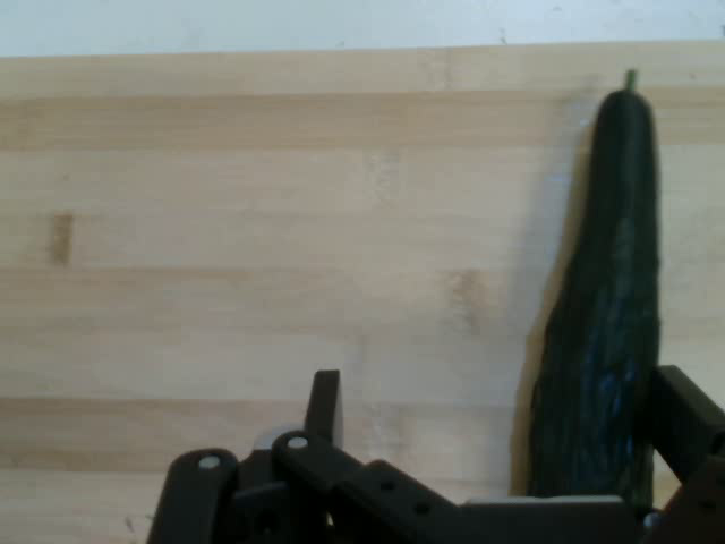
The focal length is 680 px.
<question>Where in the image do you see the cucumber, and how far from the camera (in mm)? It may not be in the frame, in which case answer not visible.</question>
<answer>605,341, 199 mm</answer>
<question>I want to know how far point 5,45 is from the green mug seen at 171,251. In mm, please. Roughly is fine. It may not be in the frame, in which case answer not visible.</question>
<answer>not visible</answer>
<question>How far would I have to move to get from point 314,32 to point 553,78 in a straight line? In mm, please. Roughly is fine.</question>
<answer>about 97 mm</answer>
<question>What distance is there between point 278,76 and point 634,78? In mm, please. Roughly is fine.</question>
<answer>about 135 mm</answer>
